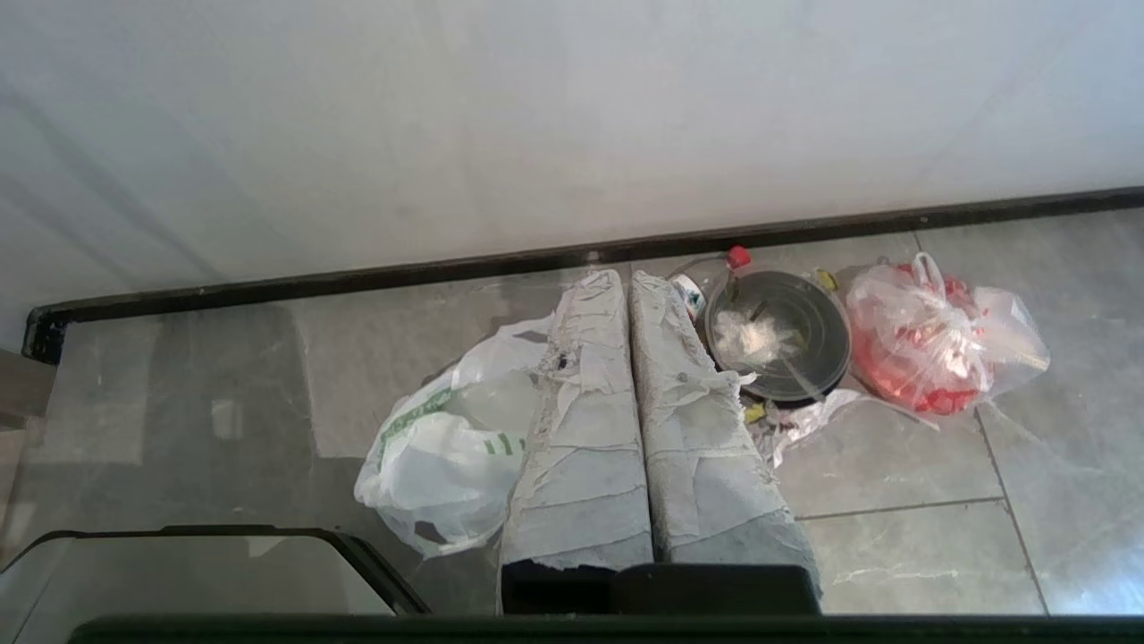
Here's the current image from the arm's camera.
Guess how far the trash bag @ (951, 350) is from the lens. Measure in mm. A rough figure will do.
It's about 665 millimeters away.
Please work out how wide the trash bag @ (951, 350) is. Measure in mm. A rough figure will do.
The trash bag @ (951, 350): about 207 millimeters.
